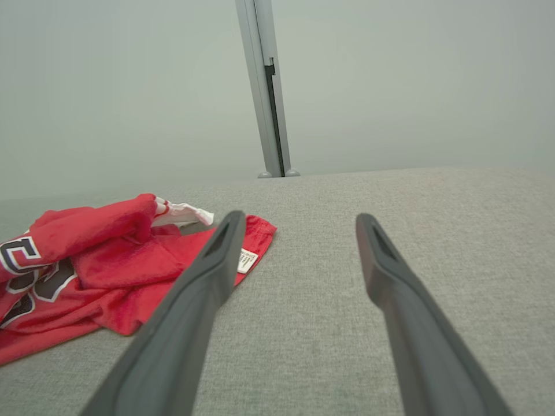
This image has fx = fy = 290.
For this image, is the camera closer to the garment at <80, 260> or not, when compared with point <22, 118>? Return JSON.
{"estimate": true}

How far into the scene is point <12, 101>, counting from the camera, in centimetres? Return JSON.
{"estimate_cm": 70.8}

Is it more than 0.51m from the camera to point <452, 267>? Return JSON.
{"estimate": false}

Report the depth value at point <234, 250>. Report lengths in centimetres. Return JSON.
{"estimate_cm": 9.1}

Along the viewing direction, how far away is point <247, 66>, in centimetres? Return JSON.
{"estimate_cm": 59.6}

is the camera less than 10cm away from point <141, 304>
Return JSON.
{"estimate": false}

